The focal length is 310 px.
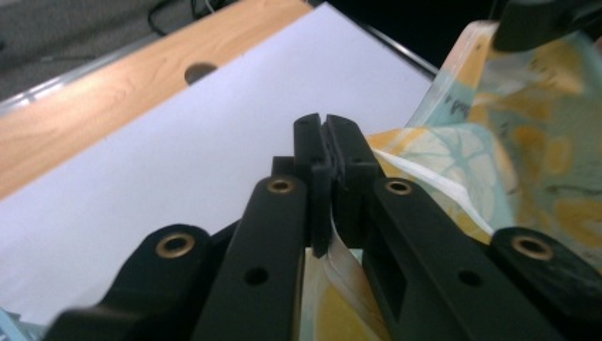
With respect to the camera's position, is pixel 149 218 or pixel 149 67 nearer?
pixel 149 218

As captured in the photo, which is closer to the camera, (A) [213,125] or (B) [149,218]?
(B) [149,218]

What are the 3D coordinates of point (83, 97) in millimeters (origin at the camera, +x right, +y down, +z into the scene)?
(-251, -84, 352)

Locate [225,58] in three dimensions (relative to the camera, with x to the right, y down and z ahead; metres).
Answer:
(-0.106, -0.155, 0.428)

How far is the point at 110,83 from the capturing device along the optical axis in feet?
1.21

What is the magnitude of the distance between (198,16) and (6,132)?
1184 millimetres

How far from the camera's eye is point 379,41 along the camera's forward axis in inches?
19.49

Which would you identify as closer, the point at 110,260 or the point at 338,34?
the point at 110,260

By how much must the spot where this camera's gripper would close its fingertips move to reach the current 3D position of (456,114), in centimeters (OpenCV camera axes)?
(6.9, -2.2, 3.7)

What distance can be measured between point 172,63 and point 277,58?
13.9 centimetres

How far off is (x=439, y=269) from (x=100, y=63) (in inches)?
52.88

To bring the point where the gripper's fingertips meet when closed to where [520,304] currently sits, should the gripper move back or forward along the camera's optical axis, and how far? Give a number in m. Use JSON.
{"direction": "back", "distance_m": 0.064}

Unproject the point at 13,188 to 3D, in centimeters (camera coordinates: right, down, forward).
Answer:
(-27.3, 1.7, 29.1)

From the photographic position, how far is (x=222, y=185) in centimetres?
31.8

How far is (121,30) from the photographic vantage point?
1189 mm

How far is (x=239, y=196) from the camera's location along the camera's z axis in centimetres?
31.6

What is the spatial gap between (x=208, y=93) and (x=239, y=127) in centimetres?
5.9

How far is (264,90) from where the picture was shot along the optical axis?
39.1 centimetres

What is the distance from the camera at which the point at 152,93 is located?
1.233ft

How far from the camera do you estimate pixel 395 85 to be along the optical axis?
1.487ft

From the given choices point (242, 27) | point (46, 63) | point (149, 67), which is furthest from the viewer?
point (46, 63)

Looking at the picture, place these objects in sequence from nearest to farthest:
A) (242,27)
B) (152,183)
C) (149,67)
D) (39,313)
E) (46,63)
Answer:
(39,313)
(152,183)
(149,67)
(242,27)
(46,63)

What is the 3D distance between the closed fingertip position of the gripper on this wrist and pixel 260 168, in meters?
0.24

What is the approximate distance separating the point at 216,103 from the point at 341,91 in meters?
0.17

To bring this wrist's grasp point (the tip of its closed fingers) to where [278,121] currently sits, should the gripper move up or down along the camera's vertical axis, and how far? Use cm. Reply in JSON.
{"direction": "up", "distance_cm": 5.5}

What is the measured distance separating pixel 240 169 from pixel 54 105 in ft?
0.72

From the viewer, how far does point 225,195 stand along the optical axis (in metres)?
0.31
